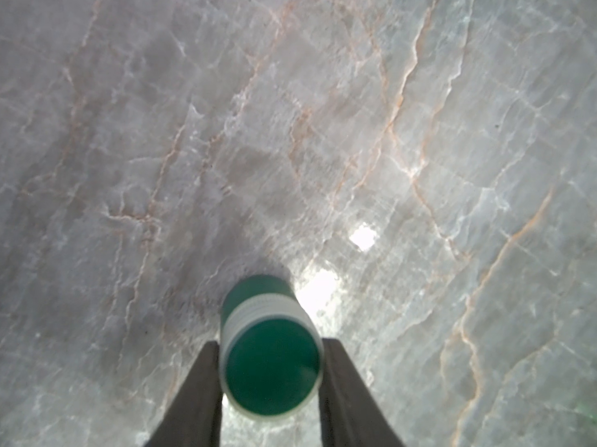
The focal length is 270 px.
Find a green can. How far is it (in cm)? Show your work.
Location: (271, 354)
Edge pixels: (220, 347), (322, 347)
Apparent size = 322 - 220 = 102 px
True size: about 3.0 cm
Depth = focal length * true size / apparent size = 270 * 3.0 / 102 = 7.9 cm
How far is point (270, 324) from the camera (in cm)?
8.0
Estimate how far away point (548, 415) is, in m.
0.146
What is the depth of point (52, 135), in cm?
9.7
